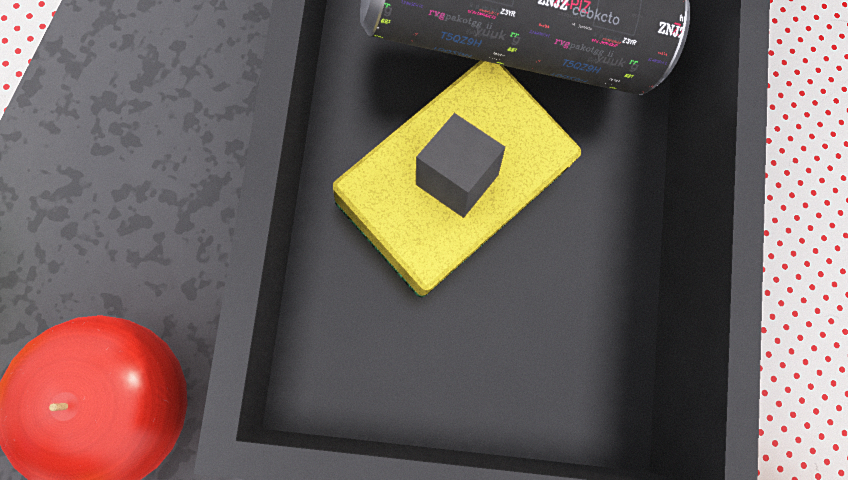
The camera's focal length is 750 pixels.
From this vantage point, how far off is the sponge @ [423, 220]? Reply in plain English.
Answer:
Estimated at 0.324 m.
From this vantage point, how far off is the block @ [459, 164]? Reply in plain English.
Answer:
Estimated at 0.299 m.
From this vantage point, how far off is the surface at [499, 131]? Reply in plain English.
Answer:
Estimated at 0.334 m.
